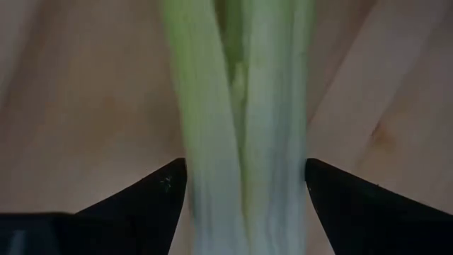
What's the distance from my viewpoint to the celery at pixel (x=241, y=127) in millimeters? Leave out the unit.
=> 105
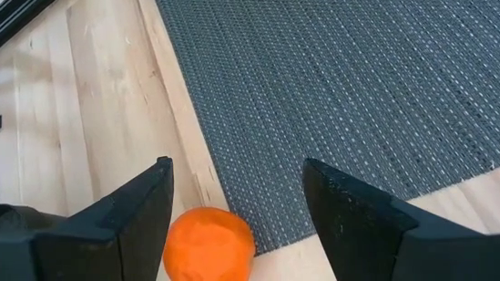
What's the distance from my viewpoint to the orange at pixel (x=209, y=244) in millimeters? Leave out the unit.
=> 217
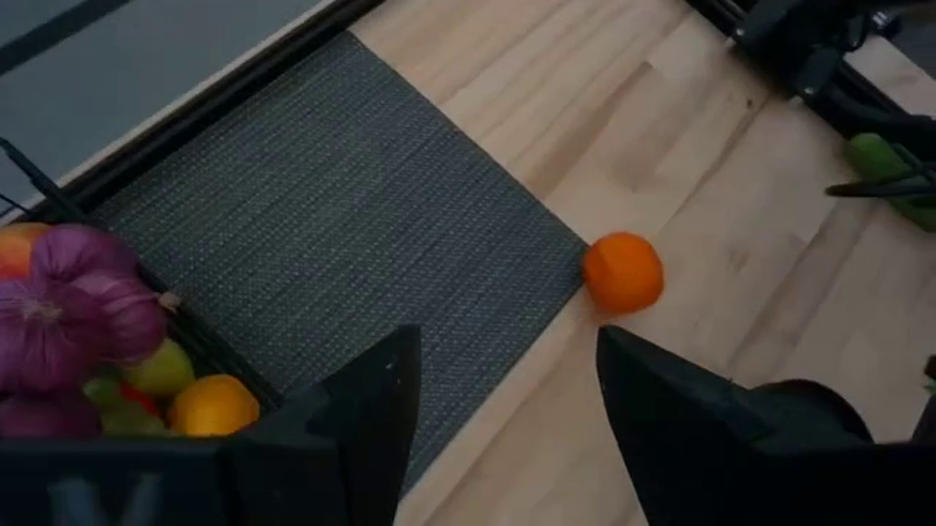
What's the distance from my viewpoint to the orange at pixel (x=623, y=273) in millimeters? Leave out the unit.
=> 410
